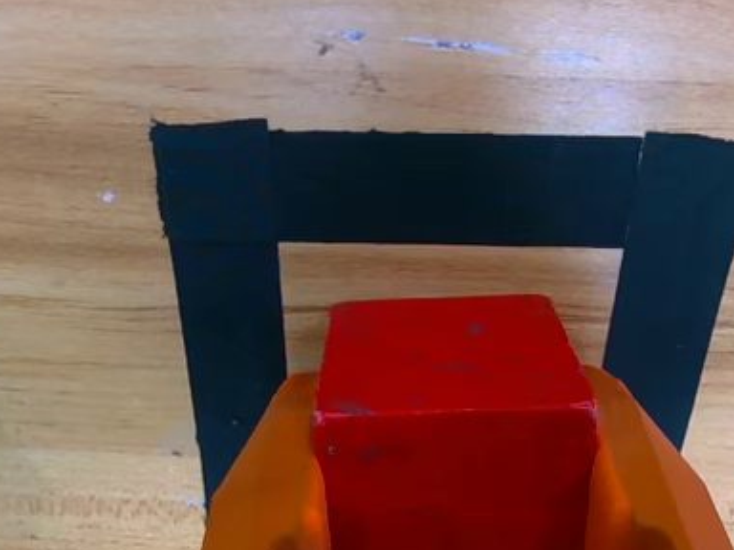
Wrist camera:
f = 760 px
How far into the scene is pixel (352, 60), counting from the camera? About 0.125 m.
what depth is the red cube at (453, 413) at About 0.105 m.
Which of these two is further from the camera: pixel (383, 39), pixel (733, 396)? Pixel (733, 396).
